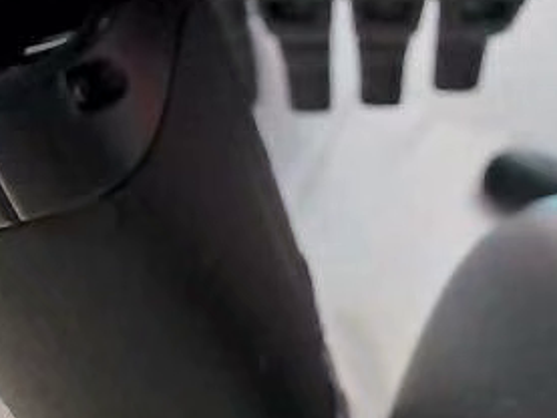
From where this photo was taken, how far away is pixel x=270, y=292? 3.1 inches
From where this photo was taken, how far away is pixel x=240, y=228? 2.8 inches
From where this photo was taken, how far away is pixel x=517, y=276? 3.4 inches
